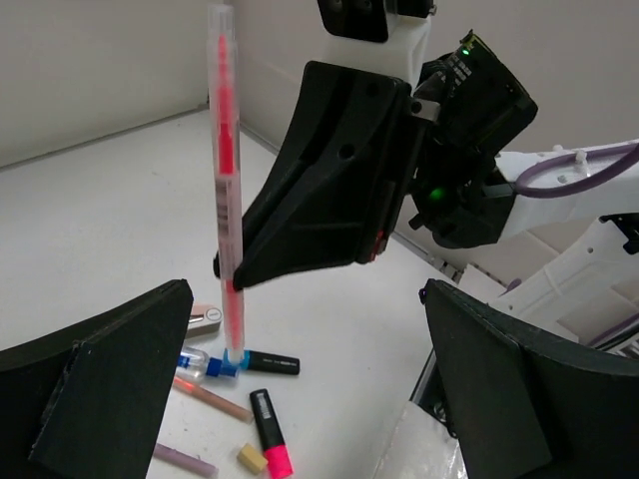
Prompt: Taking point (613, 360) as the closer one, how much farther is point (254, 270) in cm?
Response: about 9.7 centimetres

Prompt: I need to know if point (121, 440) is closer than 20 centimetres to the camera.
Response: yes

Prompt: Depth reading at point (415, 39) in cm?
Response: about 19.5 centimetres

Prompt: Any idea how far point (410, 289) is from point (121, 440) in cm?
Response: about 68.5 centimetres

